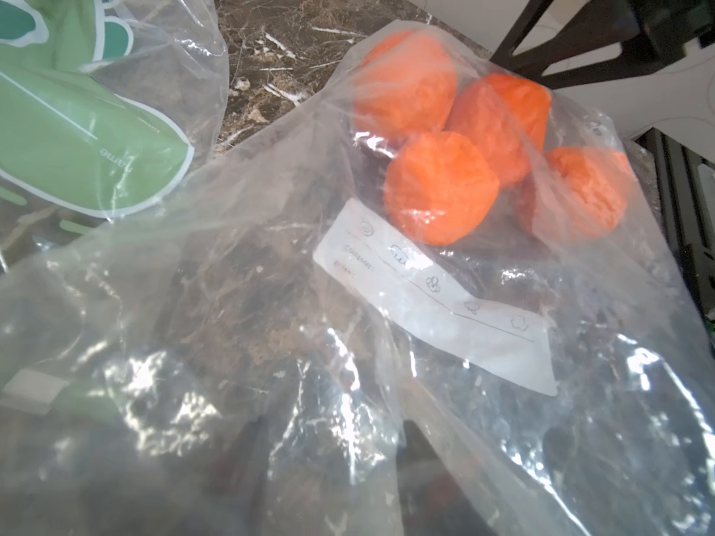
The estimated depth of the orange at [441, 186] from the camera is 0.182m.
